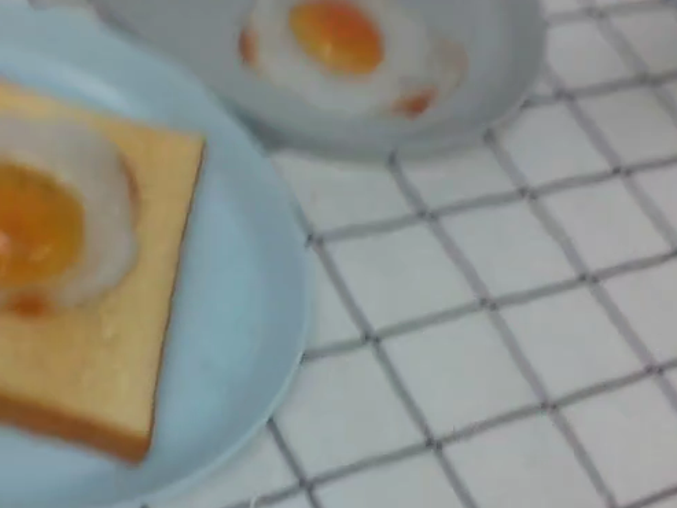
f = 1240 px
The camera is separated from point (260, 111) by 44.1 cm.
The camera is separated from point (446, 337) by 41.2 cm.
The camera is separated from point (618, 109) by 54.1 cm.
